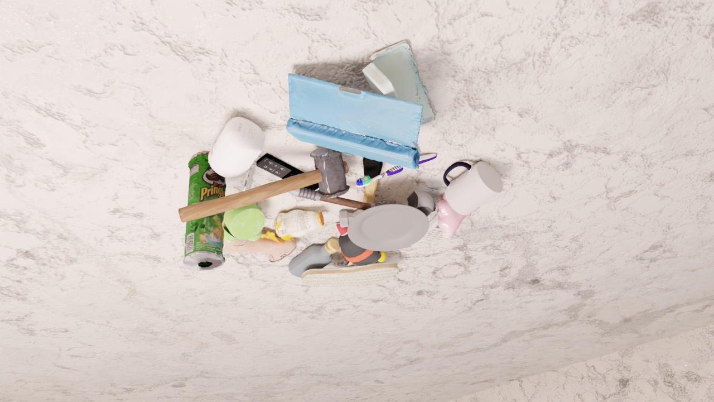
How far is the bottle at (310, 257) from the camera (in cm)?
133.1
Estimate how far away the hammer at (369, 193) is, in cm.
108.1
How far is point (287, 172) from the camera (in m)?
1.05
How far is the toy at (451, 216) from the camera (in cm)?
118.4
